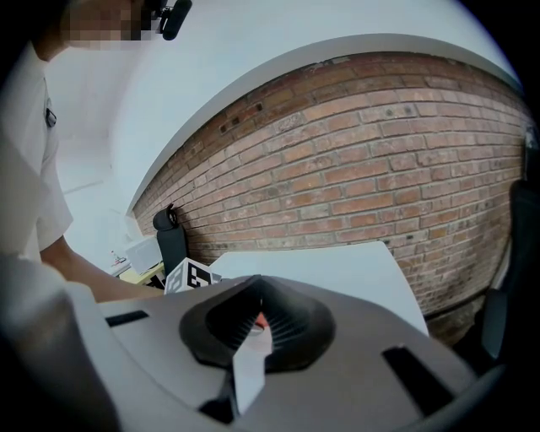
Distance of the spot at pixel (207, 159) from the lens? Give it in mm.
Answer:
around 578 millimeters
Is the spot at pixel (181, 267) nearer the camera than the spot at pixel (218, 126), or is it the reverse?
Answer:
the spot at pixel (181, 267)
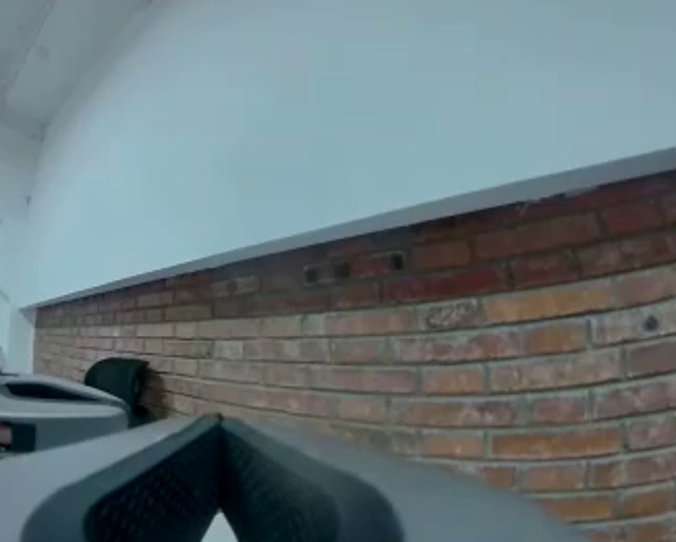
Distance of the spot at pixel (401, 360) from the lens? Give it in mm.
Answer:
around 606 millimeters
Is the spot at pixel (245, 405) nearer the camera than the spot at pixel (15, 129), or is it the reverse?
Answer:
the spot at pixel (245, 405)
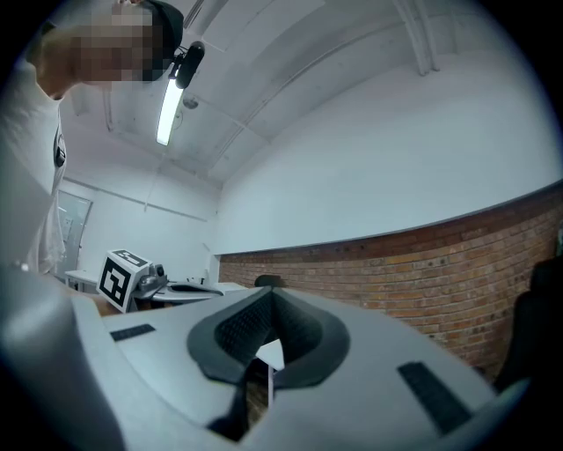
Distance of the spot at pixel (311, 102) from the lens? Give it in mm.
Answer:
around 1244 millimeters
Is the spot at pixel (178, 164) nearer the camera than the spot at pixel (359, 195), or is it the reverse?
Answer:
the spot at pixel (359, 195)
